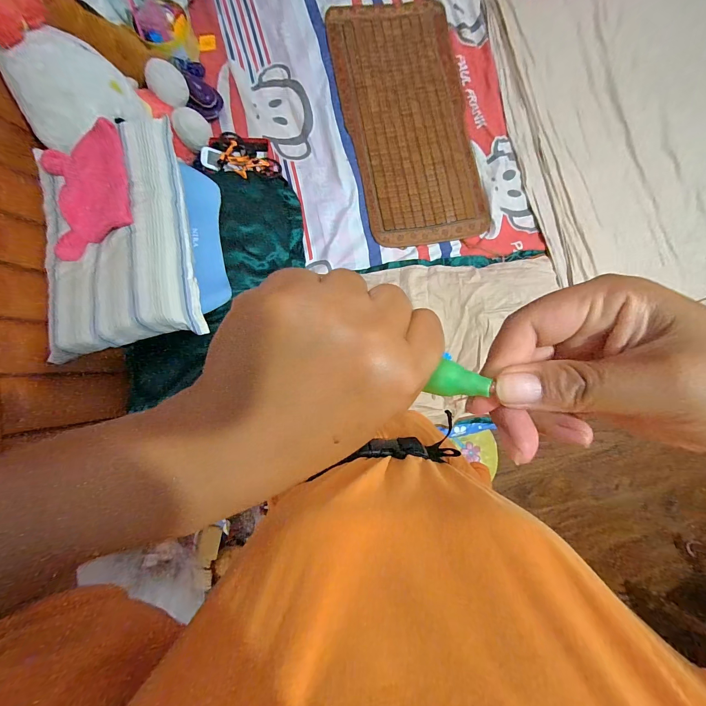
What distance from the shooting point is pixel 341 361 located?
0.110 meters

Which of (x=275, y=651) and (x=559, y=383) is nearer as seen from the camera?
(x=559, y=383)

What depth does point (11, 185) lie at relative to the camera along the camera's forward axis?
1.853ft

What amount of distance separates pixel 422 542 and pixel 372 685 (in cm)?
8.4

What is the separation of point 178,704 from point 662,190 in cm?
135.7

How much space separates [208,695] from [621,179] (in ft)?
4.291

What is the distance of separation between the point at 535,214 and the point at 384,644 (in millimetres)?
1019

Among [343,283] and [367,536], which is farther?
[367,536]

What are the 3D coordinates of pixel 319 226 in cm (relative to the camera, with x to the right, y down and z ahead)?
(-9.1, -34.4, 82.5)

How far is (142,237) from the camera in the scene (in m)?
0.522

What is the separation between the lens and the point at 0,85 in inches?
23.14

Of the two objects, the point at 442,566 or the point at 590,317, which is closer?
the point at 590,317

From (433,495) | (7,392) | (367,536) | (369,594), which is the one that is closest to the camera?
(369,594)

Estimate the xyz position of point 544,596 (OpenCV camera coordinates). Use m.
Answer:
(0.112, 0.142, 0.178)

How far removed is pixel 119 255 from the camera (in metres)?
0.527

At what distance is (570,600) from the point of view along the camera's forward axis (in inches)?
6.93

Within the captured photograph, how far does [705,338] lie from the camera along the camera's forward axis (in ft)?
0.367

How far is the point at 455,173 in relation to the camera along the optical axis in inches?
33.92

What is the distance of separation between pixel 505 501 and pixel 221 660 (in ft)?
0.722

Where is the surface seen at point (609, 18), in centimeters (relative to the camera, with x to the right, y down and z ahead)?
(76.5, -99.6, 90.8)

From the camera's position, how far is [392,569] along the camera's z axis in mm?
194

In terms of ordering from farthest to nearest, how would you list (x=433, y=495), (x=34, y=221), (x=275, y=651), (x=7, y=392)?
(x=34, y=221)
(x=7, y=392)
(x=433, y=495)
(x=275, y=651)

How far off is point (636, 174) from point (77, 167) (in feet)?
4.511
